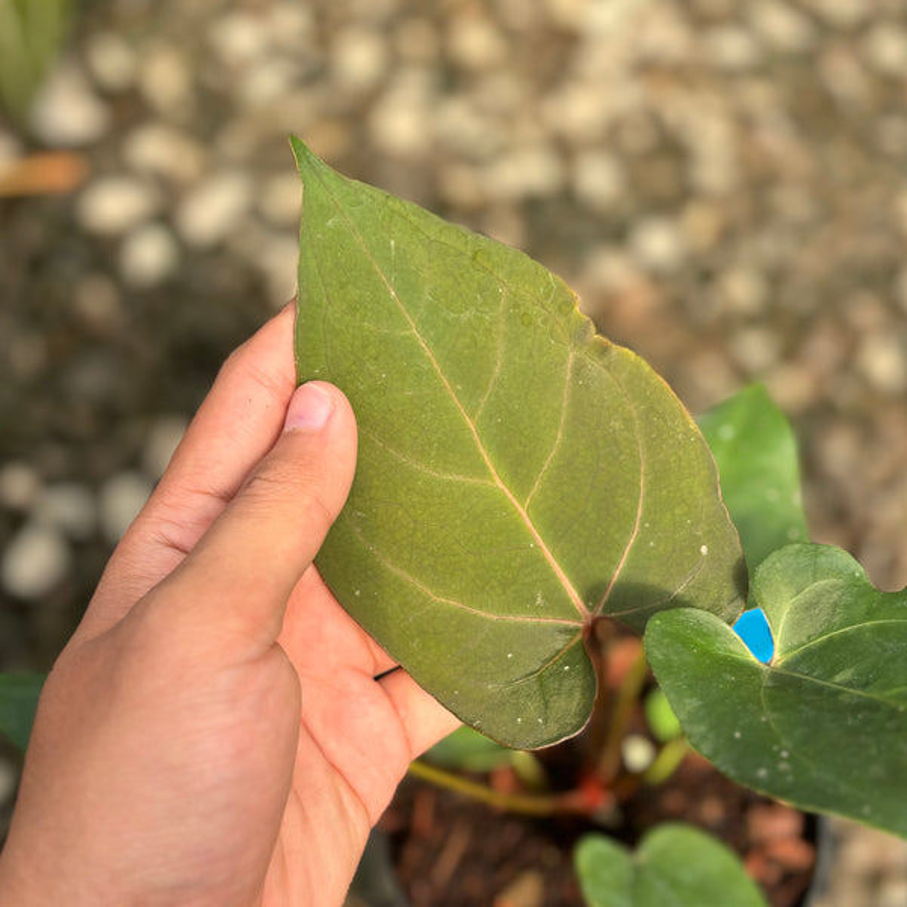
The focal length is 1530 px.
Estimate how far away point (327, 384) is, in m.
0.328
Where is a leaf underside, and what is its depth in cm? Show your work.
Position in the image: (496, 461)
Endpoints: (297, 139), (591, 702)
Span in the image = √((591 - 297)² + (702 - 139)²) = 635 px
Physical span ≈ 13.7 cm
Distance = focal length · physical span / span in the image = 1530 · 13.7 / 635 = 33.0 cm
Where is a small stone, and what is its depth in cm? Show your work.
Position in the image: (68, 109)
Endpoints: (56, 68), (79, 145)
Span in the image = √((79 - 56)² + (145 - 68)²) = 80 px
Physical span ≈ 3.1 cm
Distance = focal length · physical span / span in the image = 1530 · 3.1 / 80 = 59.3 cm
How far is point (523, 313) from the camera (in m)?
0.324
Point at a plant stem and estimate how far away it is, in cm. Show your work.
Position in the image: (499, 795)
Endpoints: (408, 773), (590, 811)
Span in the image = √((590 - 408)² + (811 - 773)²) = 186 px
Physical span ≈ 5.2 cm
Distance = focal length · physical span / span in the image = 1530 · 5.2 / 186 = 42.8 cm
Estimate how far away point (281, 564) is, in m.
0.316
